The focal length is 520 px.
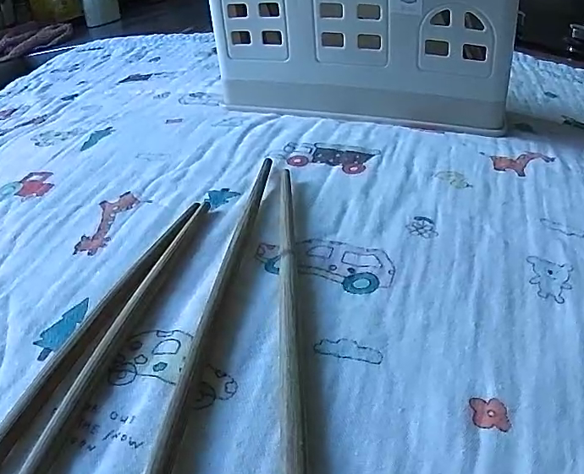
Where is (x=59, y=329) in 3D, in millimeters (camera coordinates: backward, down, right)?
(-181, 31, -88)

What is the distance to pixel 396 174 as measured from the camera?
257 millimetres

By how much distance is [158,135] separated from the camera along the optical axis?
0.322m

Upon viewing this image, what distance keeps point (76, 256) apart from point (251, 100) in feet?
0.578

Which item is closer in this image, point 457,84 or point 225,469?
point 225,469

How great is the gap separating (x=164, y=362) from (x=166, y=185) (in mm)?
126

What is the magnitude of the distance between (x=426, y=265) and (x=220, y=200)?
10.1 centimetres

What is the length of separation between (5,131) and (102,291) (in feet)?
0.931

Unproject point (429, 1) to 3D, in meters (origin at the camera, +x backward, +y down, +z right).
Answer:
(-0.274, -0.141, 0.076)

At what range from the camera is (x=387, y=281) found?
0.190m

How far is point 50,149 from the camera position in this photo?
33.2 centimetres

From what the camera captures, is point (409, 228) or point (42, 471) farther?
point (409, 228)

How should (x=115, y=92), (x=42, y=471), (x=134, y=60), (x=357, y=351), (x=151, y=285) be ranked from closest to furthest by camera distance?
(x=42, y=471)
(x=357, y=351)
(x=151, y=285)
(x=115, y=92)
(x=134, y=60)

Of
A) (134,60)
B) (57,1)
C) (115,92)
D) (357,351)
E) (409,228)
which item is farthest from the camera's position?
(57,1)

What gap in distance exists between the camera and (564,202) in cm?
23.8

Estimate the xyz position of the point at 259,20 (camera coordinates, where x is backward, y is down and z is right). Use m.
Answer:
(-0.315, -0.141, -0.020)

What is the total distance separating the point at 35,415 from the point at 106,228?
108 mm

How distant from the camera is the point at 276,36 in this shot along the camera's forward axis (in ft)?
1.044

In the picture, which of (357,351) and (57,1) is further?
(57,1)

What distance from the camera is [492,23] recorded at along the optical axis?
0.272 meters

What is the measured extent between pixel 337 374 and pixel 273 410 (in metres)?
0.023

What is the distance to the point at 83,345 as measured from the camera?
0.170 meters

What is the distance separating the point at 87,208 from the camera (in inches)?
10.06
